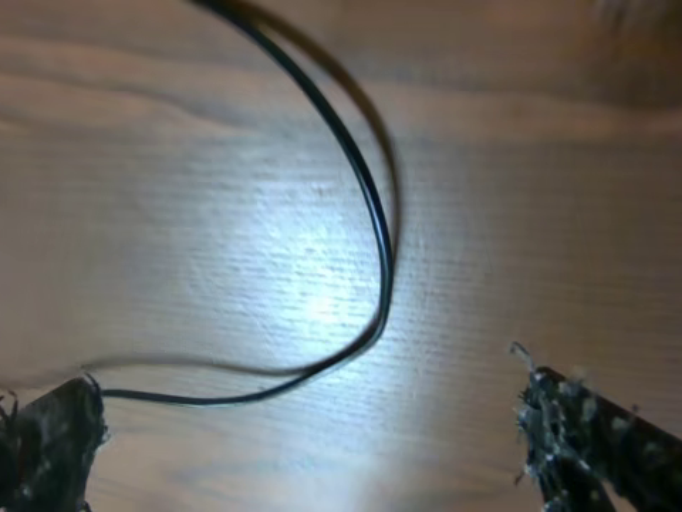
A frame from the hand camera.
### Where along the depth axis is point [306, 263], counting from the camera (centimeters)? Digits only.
18.9

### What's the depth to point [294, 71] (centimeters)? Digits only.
14.9

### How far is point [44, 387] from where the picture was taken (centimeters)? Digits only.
25.9

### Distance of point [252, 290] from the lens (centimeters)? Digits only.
20.0

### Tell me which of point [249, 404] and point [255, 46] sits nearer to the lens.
point [255, 46]

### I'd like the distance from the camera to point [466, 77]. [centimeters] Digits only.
14.6

